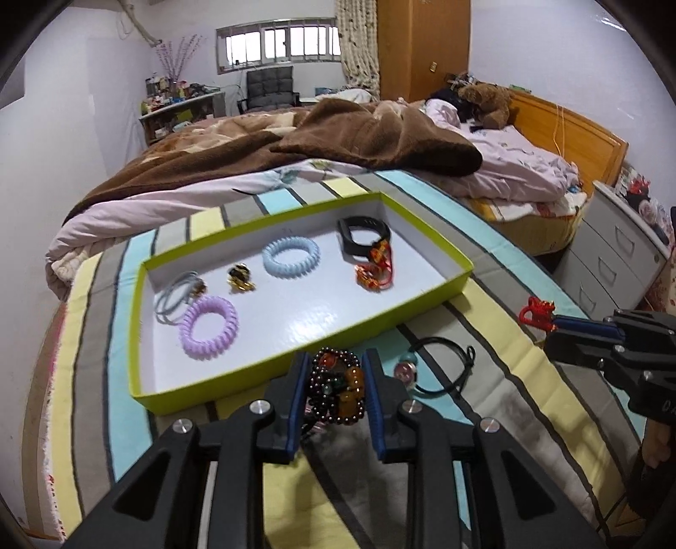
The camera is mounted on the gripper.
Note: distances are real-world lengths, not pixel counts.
(1) How far does the spot at 306,496 sit from the spot at 166,149?
Solution: My estimate is 41.7 inches.
(2) Give the depth of the spot at 292,72 relative to the camera.
Solution: 67.7 inches, roughly.
(3) From where this photo was taken, how far away is the spot at 166,149?
Solution: It's about 27.8 inches away.
(4) Guess how far the spot at 444,325 is from the lens.
Solution: Approximately 7.8 inches.
